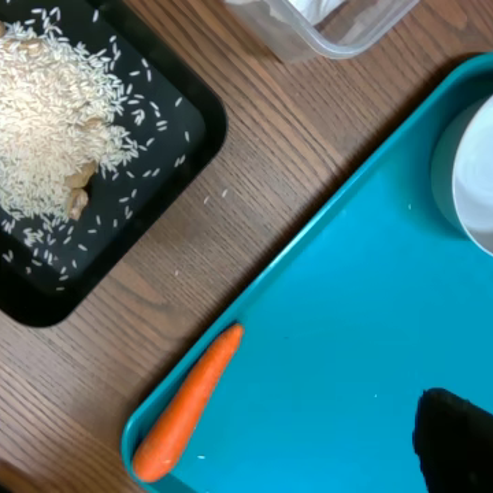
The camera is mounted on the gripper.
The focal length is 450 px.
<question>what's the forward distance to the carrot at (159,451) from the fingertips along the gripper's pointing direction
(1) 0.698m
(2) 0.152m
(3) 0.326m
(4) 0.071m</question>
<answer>2</answer>
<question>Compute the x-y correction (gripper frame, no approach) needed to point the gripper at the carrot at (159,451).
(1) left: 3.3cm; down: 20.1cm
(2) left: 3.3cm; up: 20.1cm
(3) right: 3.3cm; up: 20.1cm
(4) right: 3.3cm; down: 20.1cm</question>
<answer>1</answer>
